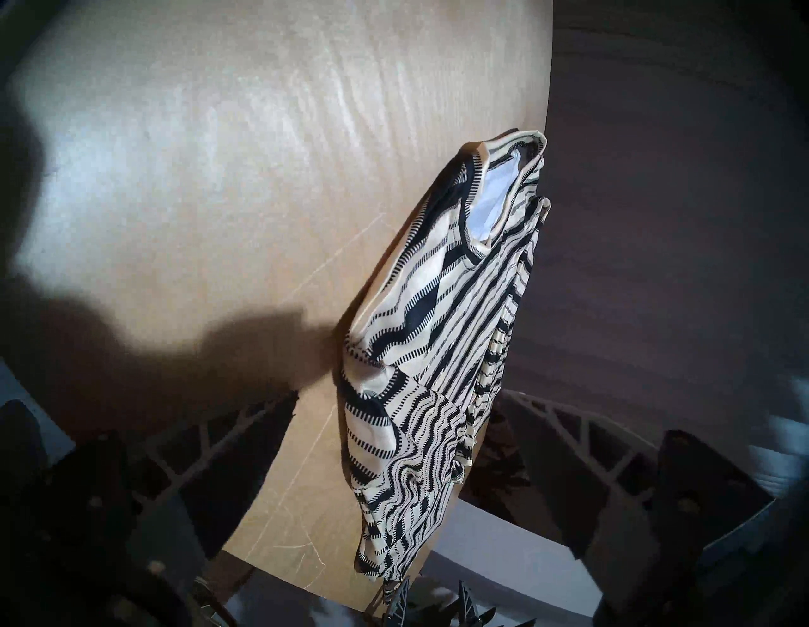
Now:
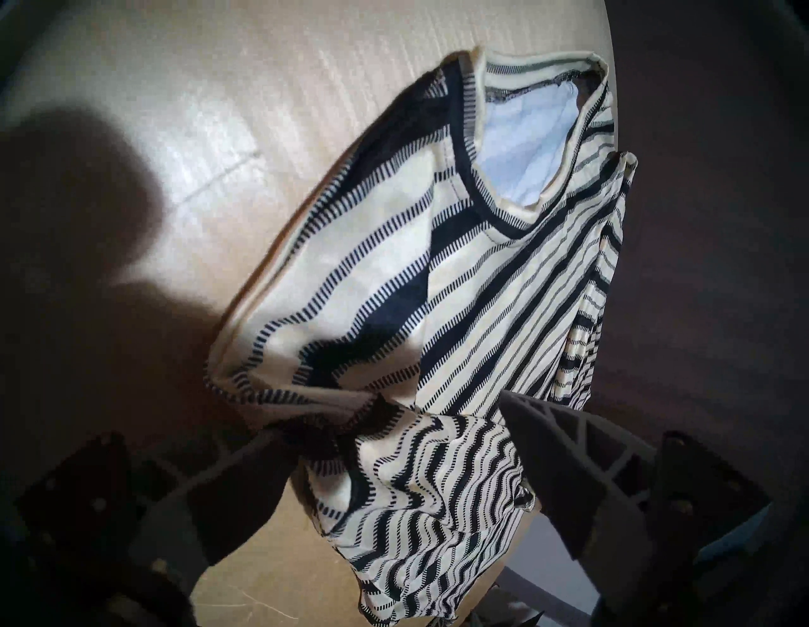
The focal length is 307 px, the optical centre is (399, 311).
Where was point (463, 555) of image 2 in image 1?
[417, 518]
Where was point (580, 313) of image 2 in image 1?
[501, 318]
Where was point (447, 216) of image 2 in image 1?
[447, 250]
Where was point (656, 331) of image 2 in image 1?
[551, 336]
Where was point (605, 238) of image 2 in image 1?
[521, 262]
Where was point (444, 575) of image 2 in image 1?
[405, 536]
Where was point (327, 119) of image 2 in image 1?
[409, 193]
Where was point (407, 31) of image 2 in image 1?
[447, 132]
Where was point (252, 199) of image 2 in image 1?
[374, 240]
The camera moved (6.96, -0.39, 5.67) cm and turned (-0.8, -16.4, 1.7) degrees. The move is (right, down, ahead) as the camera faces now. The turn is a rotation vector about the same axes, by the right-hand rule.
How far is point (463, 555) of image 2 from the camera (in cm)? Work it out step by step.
In image 1: (417, 518)
Lens distortion: too large to triangulate
Depth by eye ~ 30.0 cm
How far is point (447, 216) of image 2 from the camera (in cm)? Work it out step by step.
In image 1: (447, 250)
Lens distortion: small
Without the rotation = (447, 250) rotated by (0.8, 16.4, -1.7) degrees = (542, 237)
Shift in x = 542 - 447 = 95 px
Pixels from centre = 542 - 399 = 143 px
Depth = (focal length * move right - pixels from centre * move ahead) / shift = (307 * 6.96 - 143 * 5.67) / 95 = (2136.72 - 810.81) / 95 = 1325.91 / 95 = 14.0 cm
